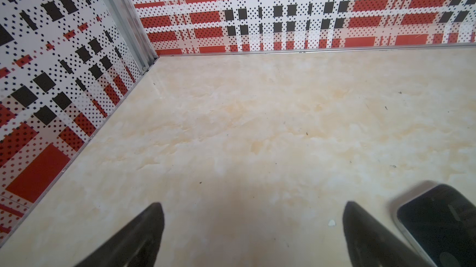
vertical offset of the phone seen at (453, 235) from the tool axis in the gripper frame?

The gripper should go 7.1 centimetres down.

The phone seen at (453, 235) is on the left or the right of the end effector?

Easy: right.

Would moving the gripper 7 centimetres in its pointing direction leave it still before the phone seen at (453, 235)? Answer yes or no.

No

